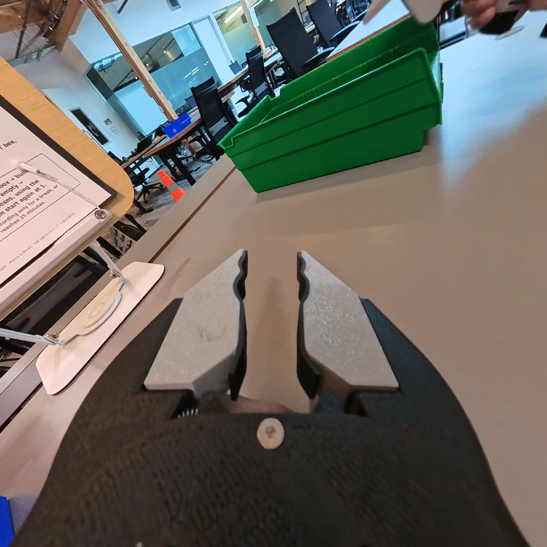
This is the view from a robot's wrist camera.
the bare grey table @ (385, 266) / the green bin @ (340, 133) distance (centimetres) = 19.7
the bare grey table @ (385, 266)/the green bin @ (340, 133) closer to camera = bare grey table
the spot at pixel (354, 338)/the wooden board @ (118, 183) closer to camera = spot at pixel (354, 338)
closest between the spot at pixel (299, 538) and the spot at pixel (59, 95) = spot at pixel (299, 538)
